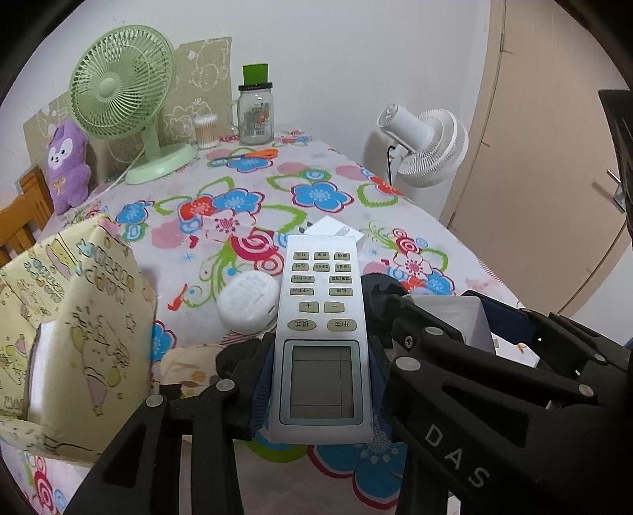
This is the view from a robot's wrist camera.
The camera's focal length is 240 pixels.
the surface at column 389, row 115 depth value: 56.0 centimeters.
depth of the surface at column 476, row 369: 5.9 centimeters.
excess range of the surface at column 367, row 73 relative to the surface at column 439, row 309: 42.5 centimeters.
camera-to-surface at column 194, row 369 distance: 14.4 centimeters.
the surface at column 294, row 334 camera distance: 11.0 centimeters.
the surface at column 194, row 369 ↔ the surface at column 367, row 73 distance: 82.8 centimeters.
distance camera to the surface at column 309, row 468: 11.5 centimeters.
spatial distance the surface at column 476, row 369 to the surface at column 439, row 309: 5.9 centimeters.
